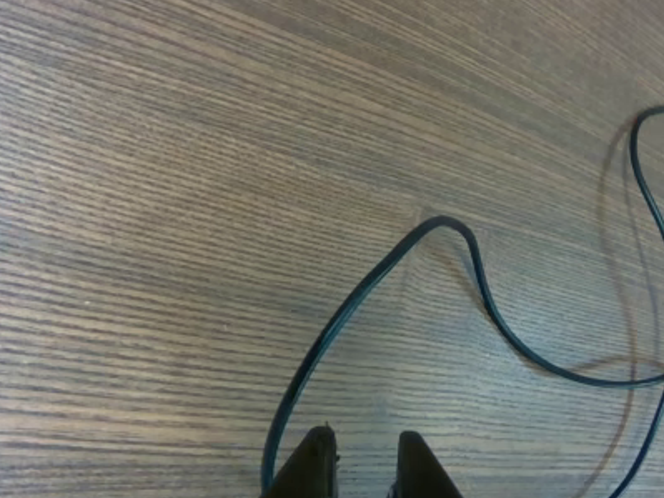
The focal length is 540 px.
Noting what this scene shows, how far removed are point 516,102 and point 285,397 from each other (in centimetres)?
16.1

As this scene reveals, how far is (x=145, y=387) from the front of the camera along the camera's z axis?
0.529 feet

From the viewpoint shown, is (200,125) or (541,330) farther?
(541,330)

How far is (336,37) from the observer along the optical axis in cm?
19.6

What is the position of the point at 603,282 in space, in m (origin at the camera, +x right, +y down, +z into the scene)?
(0.137, 0.017, 0.262)

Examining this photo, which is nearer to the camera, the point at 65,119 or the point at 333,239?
the point at 65,119

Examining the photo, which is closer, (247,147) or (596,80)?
(247,147)

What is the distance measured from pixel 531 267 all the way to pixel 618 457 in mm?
117

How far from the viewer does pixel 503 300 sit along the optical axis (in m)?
0.229

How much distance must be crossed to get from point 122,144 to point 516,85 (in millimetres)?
167

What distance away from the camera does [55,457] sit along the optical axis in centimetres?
15.0

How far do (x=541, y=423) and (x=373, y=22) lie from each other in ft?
0.611

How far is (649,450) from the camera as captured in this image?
276 millimetres

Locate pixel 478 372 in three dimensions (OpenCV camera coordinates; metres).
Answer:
(0.062, 0.052, 0.221)

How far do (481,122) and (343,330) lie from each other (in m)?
0.108

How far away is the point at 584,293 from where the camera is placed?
0.837 feet

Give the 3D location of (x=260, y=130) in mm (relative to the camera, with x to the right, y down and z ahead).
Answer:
(-23, -39, 181)

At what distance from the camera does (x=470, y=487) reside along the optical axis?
8.54 inches

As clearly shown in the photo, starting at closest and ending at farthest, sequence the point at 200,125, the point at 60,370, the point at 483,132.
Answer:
the point at 60,370 < the point at 200,125 < the point at 483,132

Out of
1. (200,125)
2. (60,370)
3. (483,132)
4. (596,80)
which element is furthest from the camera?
(596,80)

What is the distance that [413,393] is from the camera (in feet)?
0.675

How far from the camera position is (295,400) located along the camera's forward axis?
18.3 cm

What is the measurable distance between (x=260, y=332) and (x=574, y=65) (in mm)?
200
